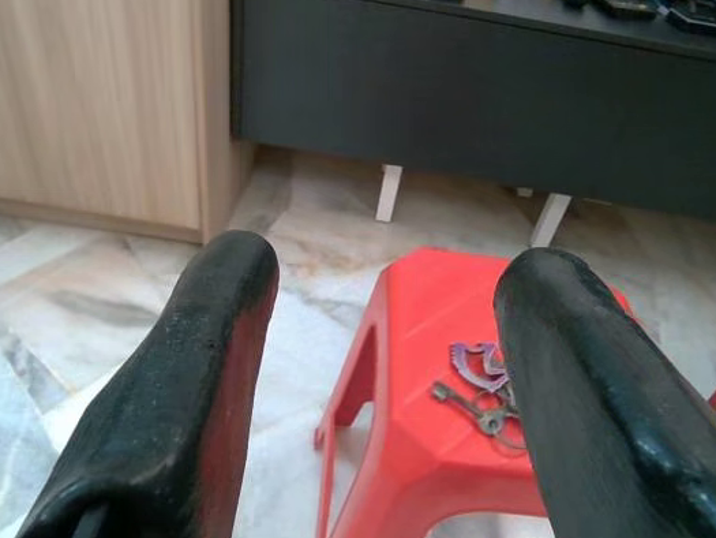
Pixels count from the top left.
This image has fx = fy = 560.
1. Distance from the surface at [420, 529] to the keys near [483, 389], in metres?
approx 0.135 metres
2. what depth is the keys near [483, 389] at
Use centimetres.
It's 48.1 centimetres away.
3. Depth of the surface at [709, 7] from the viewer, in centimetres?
Around 116.7 centimetres.
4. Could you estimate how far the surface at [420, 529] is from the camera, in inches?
It's 19.3 inches away.
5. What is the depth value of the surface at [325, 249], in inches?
Roughly 51.3 inches from the viewpoint.
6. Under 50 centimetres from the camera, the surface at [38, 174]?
no
